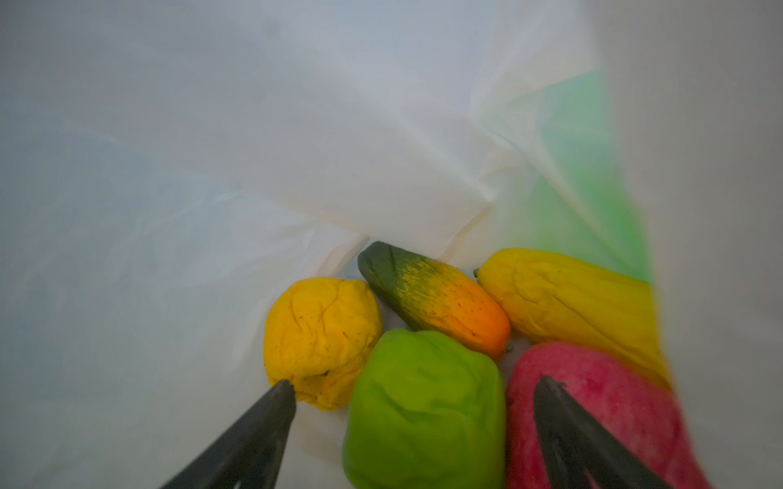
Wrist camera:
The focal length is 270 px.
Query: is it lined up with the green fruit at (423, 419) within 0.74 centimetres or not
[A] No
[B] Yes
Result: A
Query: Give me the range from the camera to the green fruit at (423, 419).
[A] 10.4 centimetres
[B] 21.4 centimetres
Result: A
